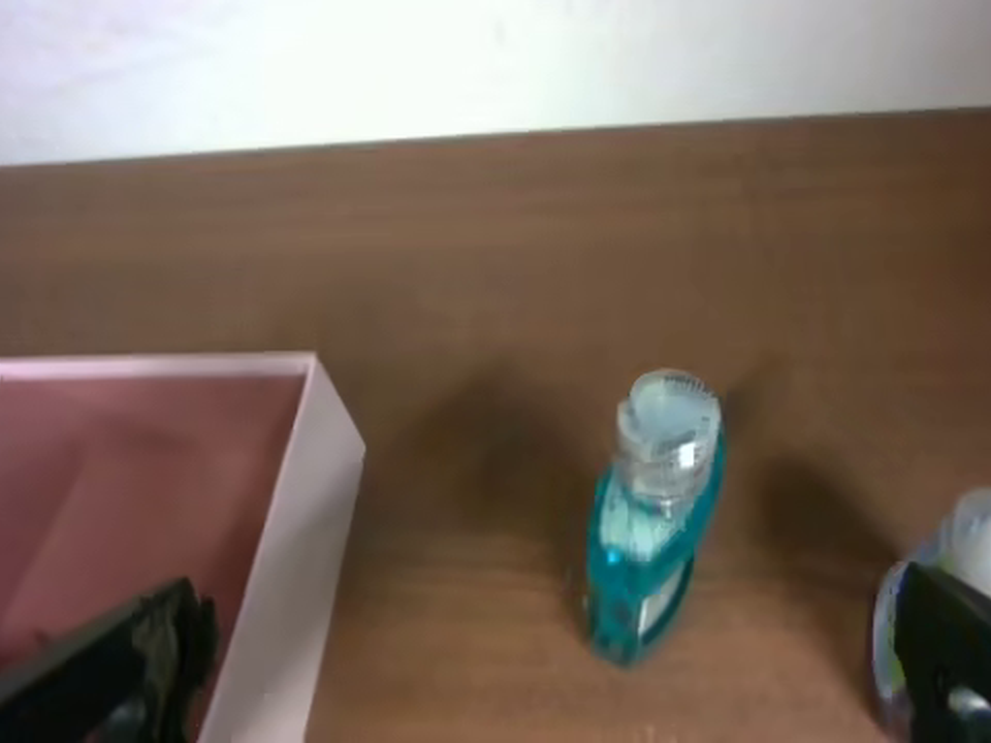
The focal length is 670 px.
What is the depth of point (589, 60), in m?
0.554
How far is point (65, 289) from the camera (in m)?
0.538
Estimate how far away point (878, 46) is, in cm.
53.0
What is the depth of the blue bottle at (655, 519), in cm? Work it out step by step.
Real size ≈ 4.1 cm
Edge pixels: (595, 502), (704, 533)
Size in pixels = sqrt((704 - 595)^2 + (533 - 502)^2) = 113 px
Distance from the camera = focal length * real size / size in pixels = 670 * 4.1 / 113 = 24.3 cm
